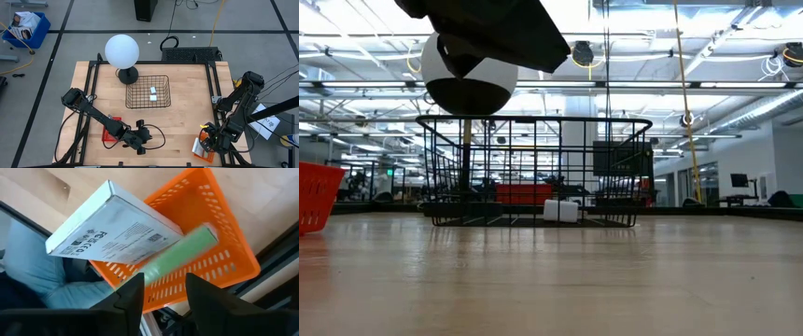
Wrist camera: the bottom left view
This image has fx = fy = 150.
How far is the orange basket @ x=219, y=256 from where the fingertips are?
[A] 10.0 centimetres [B] 15.1 centimetres
-> [A] 10.0 centimetres
